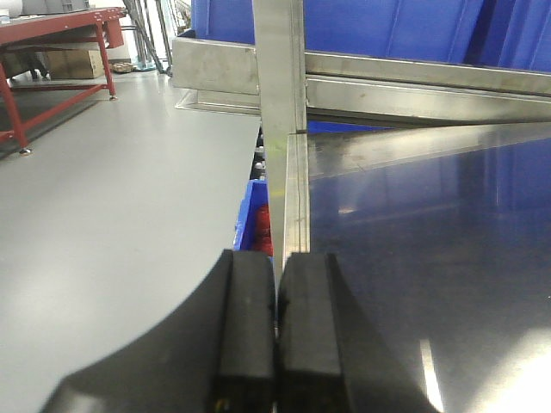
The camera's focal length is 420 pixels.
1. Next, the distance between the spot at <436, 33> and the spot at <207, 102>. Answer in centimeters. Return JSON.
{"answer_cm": 37.5}
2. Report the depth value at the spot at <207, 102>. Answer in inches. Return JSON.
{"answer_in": 25.9}
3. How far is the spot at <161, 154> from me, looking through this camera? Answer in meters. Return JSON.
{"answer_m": 2.504}
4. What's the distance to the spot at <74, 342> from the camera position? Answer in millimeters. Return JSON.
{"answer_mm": 1214}
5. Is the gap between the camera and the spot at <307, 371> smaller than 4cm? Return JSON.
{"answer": false}
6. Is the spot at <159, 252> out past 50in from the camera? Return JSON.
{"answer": true}
